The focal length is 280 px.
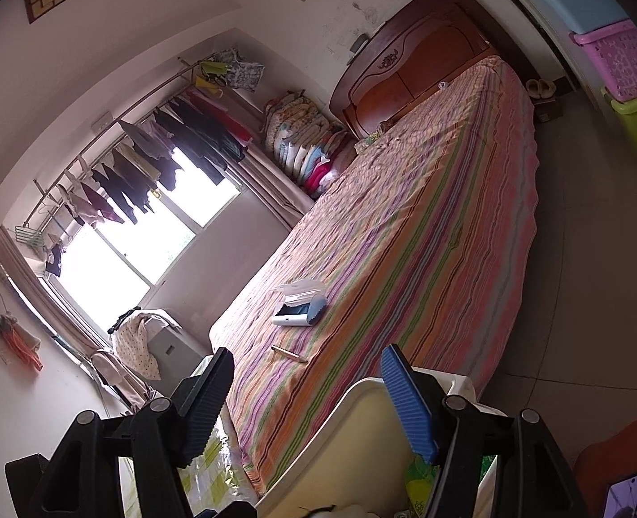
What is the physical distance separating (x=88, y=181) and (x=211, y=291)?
5.670 feet

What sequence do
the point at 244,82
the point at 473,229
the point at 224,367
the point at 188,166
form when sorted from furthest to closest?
the point at 188,166
the point at 244,82
the point at 473,229
the point at 224,367

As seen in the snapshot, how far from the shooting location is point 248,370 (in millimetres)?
507

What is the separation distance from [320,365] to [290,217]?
2725 millimetres

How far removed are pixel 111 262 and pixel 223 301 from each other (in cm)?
133.0

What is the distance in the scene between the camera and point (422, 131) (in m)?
0.924

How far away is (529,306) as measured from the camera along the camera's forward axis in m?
0.569

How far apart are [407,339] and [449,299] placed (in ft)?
0.377

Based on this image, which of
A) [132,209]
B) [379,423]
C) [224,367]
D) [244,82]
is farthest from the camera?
[244,82]

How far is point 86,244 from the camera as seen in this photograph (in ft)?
7.150

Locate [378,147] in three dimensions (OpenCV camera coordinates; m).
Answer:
(0.372, -0.693, 1.585)

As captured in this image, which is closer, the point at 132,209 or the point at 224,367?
the point at 224,367

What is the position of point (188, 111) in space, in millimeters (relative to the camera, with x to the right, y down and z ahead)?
(-1246, -1473, 2210)

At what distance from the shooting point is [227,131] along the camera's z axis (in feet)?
7.806

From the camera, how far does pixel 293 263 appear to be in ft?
2.994

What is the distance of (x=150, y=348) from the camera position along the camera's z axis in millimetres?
1841

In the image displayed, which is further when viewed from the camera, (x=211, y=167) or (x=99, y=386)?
(x=211, y=167)

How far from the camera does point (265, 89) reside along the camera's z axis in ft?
8.762

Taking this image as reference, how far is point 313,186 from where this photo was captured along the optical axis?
2.829 metres

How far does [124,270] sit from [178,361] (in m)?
1.210

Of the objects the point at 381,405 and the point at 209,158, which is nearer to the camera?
the point at 381,405

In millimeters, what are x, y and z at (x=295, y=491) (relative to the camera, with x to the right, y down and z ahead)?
(-19, 220, 194)

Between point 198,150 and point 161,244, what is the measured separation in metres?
1.062
